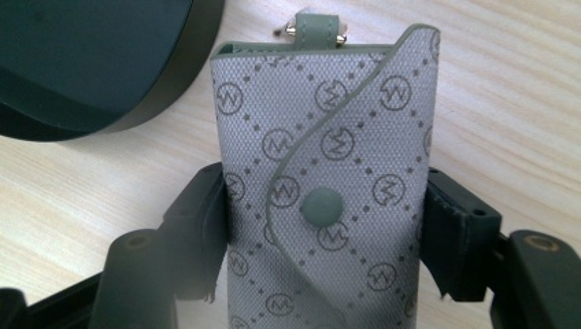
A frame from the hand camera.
The estimated depth of point (x=196, y=37) from the camera is 0.121 m.
The range from the camera to point (x=319, y=192) is 0.076 m.
The camera's distance to point (x=124, y=217) comes out to 0.161 m.
The depth of point (x=292, y=269) is 0.082 m.
From where the picture was taken, point (x=99, y=139) is about 0.153 m away.
